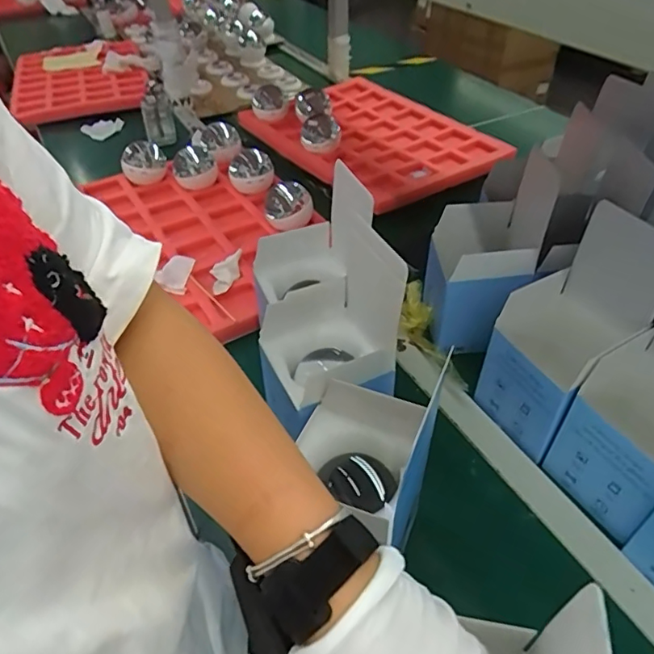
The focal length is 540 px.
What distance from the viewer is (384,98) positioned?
4.047 feet

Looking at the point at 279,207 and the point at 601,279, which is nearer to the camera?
the point at 601,279

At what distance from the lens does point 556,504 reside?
0.543 meters

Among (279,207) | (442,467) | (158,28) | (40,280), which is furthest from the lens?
(158,28)

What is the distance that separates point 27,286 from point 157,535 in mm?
160

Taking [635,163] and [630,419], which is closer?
[630,419]

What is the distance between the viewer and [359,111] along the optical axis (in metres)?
1.225

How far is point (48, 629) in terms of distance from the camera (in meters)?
0.209

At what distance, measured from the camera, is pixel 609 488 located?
0.504m

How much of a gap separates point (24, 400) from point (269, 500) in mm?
127

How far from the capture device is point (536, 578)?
0.509m

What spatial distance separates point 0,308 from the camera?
18.3 cm

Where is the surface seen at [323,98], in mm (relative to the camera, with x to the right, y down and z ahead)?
(-8, -477, 1122)

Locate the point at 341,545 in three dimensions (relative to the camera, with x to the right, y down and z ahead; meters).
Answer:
(0.007, 0.106, 0.261)

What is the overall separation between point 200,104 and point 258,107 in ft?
0.934

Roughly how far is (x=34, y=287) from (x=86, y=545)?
12.0 centimetres

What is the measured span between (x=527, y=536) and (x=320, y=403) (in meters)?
0.247

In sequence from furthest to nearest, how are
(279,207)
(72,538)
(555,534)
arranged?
(279,207), (555,534), (72,538)

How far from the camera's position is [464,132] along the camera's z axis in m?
1.079

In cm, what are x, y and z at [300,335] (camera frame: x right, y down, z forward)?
(-2.7, 0.9, 55.8)

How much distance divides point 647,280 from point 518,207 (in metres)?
0.206

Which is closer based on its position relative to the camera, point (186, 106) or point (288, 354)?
point (288, 354)

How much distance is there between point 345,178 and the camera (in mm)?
559
